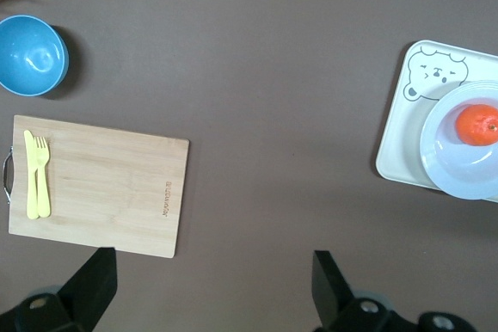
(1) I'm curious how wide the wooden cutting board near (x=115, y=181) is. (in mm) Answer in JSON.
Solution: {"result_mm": 326}
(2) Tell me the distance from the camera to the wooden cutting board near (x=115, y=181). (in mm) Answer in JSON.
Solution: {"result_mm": 637}
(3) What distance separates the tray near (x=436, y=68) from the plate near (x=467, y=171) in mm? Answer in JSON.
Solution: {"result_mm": 212}
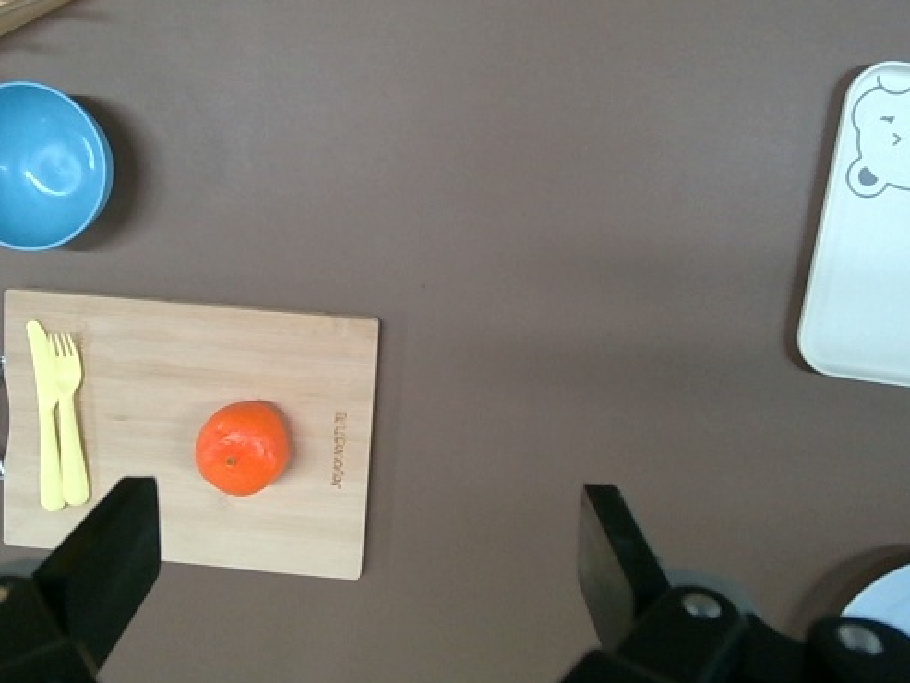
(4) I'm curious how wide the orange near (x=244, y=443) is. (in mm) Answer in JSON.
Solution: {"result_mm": 77}
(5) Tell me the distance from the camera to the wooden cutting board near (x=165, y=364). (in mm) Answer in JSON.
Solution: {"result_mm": 626}
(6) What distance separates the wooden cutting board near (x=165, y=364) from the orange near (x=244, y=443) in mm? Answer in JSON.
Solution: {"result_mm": 111}
